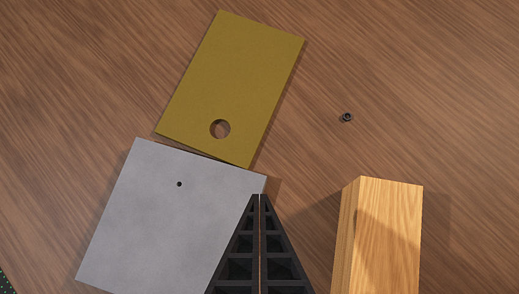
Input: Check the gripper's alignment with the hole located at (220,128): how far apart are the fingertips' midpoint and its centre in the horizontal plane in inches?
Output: 4.5
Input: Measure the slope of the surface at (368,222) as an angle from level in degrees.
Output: 0
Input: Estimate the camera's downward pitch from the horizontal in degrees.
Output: 74
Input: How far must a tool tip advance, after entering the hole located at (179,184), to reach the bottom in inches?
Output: 0.3
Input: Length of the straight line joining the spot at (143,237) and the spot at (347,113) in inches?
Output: 10.3
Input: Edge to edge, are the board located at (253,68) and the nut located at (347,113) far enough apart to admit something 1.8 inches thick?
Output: Yes.
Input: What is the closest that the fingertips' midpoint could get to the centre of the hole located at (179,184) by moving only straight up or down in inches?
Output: 3.7
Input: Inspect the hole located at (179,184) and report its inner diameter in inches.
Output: 0.2
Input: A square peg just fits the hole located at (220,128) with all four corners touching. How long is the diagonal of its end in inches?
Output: 1.0
